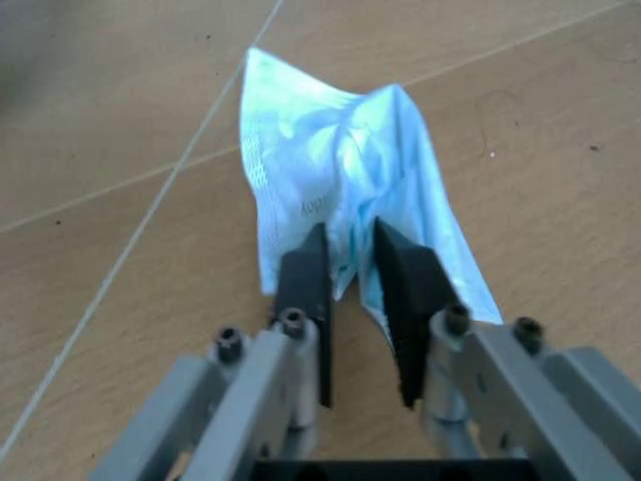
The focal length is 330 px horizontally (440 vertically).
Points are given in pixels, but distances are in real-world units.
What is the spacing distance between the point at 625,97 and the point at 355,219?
0.532 ft

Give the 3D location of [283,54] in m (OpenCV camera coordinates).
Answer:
(-0.019, -0.082, 0.188)

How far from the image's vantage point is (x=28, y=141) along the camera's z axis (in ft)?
0.570

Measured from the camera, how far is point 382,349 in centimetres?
13.2

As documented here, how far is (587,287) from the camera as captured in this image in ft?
0.449

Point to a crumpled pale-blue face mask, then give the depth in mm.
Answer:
[336, 169], 134 mm

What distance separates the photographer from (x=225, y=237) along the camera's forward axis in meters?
0.150

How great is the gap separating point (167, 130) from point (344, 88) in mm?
96

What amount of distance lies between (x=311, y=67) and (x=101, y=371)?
0.499ft

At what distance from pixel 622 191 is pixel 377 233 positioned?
0.127 meters

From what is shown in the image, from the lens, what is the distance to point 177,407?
0.066m

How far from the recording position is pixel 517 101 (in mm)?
172

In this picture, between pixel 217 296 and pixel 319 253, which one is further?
pixel 217 296

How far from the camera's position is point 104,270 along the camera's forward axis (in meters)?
0.147

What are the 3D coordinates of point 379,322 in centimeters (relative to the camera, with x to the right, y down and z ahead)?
(2.6, 2.5, 13.4)

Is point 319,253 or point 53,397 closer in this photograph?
point 319,253

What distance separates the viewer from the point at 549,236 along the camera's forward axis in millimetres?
145

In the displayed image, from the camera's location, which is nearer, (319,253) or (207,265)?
(319,253)
